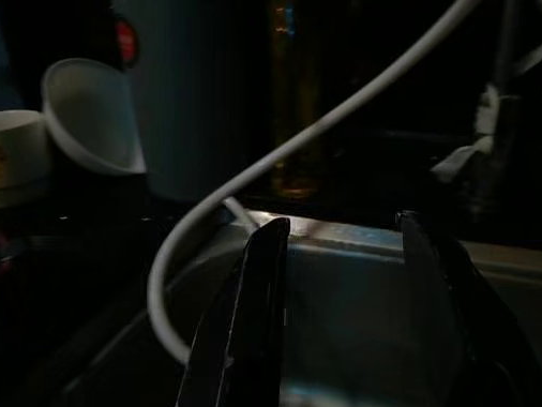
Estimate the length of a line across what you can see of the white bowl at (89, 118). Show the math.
True size ≈ 13.1 cm
Opposite edges: (76, 58), (101, 173)
Size in the image = √((101 − 76)² + (173 − 58)²) = 118 px
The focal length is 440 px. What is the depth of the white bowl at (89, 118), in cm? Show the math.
Distance from the camera = focal length × true size ÷ size in the image = 440 × 13.1 ÷ 118 = 48.8 cm
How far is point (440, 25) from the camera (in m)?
0.30
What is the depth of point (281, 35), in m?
0.40
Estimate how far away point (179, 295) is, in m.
0.37
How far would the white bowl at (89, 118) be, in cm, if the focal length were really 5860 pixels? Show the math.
Distance from the camera = focal length × true size ÷ size in the image = 5860 × 13.1 ÷ 118 = 650.6 cm
